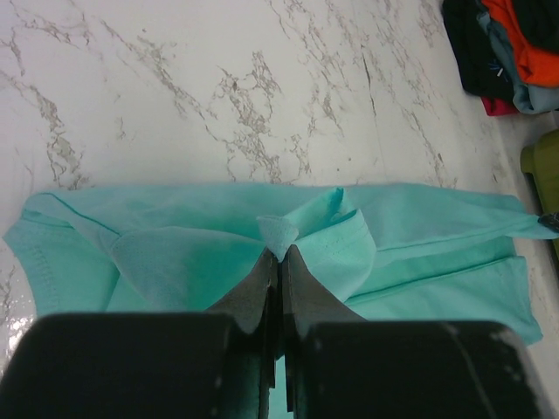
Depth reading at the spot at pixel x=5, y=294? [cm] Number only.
21.1
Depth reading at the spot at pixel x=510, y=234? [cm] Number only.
42.7
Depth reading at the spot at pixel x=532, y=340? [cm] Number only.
47.0
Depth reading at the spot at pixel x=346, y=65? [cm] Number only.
41.4
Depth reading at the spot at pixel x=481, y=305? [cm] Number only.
43.6
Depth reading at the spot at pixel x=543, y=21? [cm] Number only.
45.8
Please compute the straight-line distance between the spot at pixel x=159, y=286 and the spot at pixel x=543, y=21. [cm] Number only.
58.0
